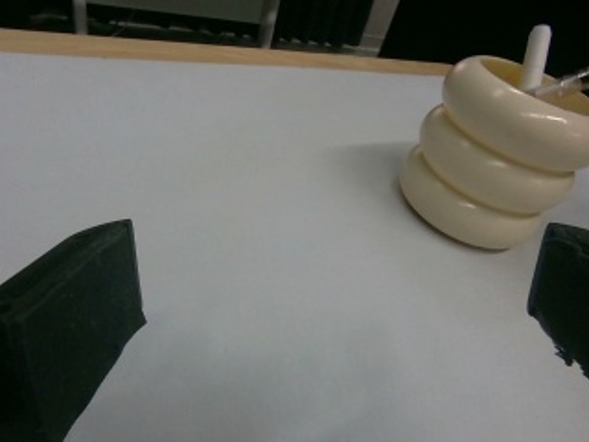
From the camera's viewpoint, is the point at 519,367 closer in than the point at 494,220? Reply YES or NO.
YES

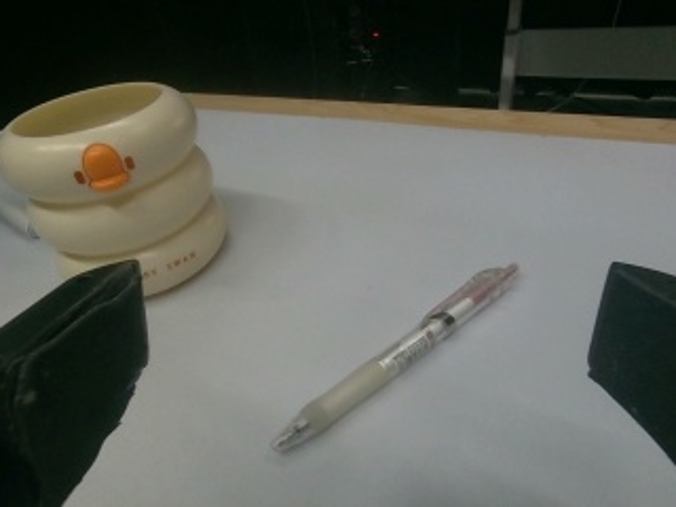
From the camera's viewpoint, is the point at 522,404 closer in than the point at 315,47? Reply YES or NO.
YES

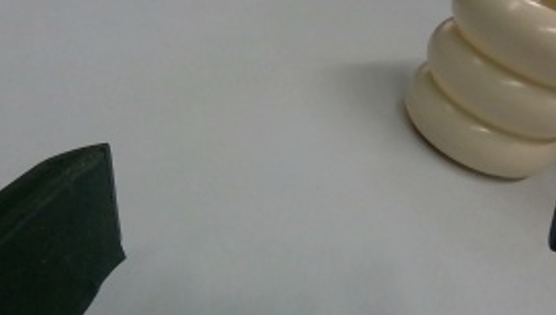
From the camera's viewpoint, is the point at 160,121 closer in than the point at 336,103? Reply YES or NO.
YES

